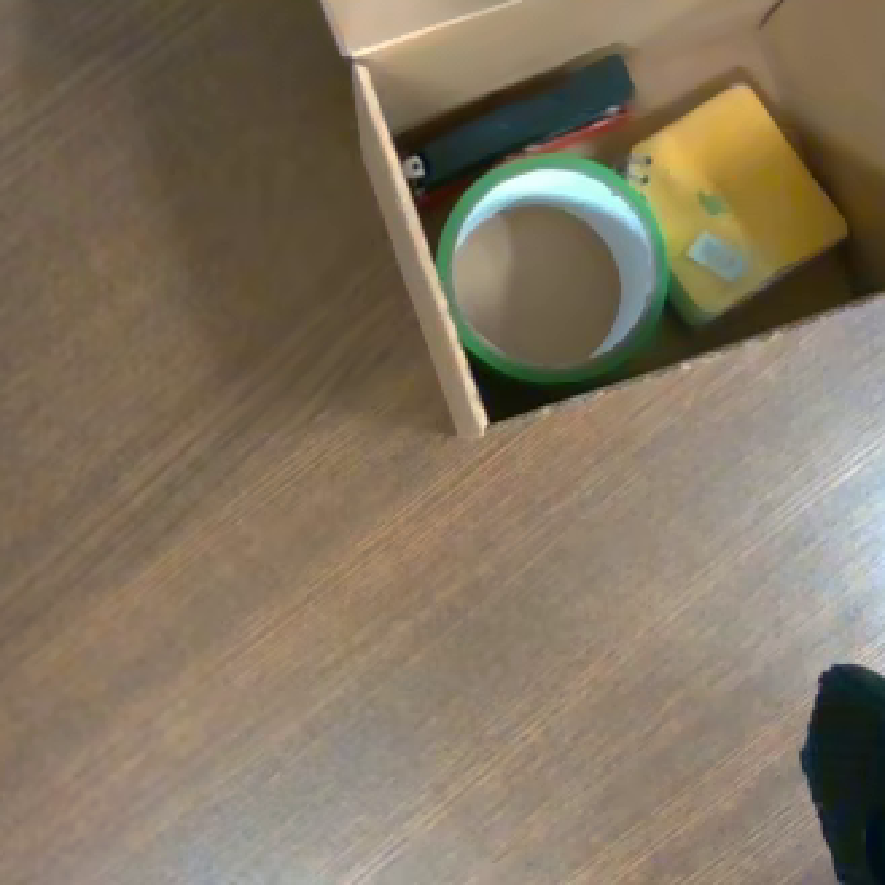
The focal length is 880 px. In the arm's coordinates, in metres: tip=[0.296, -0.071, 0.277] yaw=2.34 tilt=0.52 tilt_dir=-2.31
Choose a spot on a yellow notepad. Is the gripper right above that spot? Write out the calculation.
Yellow notepad: at (749, 216)
Going straight down, the gripper lands at: (416, 521)
Gap right in the image ≈ 0.137 m
Gap up in the image ≈ 0.129 m
Image right, in the arm's axes = (cos(yaw), sin(yaw)) = (cos(2.34), sin(2.34)) = (-0.696, 0.718)
Image up, in the arm's axes = (-sin(yaw), cos(yaw)) = (-0.718, -0.696)
Move = gap right · image right + gap up · image up = 0.137 · (-0.696, 0.718) + 0.129 · (-0.718, -0.696) = (-0.188, 0.009) m
Goal = tip + move = (0.296, -0.071) + (-0.188, 0.009) = (0.108, -0.062) m
Distance to move = √((-0.188)² + 0.009²) = 0.188 m
Lined up (within 0.02 m)? 0.188 ≥ 0.02, so no
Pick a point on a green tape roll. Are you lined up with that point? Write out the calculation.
Green tape roll: at (563, 184)
Going straight down, the gripper lands at: (416, 521)
Gap right in the image ≈ 0.058 m
Gap up in the image ≈ 0.137 m
Image right, in the arm's axes = (cos(yaw), sin(yaw)) = (cos(2.34), sin(2.34)) = (-0.696, 0.718)
Image up, in the arm's axes = (-sin(yaw), cos(yaw)) = (-0.718, -0.696)
Move = gap right · image right + gap up · image up = 0.058 · (-0.696, 0.718) + 0.137 · (-0.718, -0.696) = (-0.139, -0.054) m
Goal = tip + move = (0.296, -0.071) + (-0.139, -0.054) = (0.157, -0.125) m
Distance to move = √((-0.139)² + (-0.054)²) = 0.149 m
Lined up (within 0.02 m)? 0.149 ≥ 0.02, so no
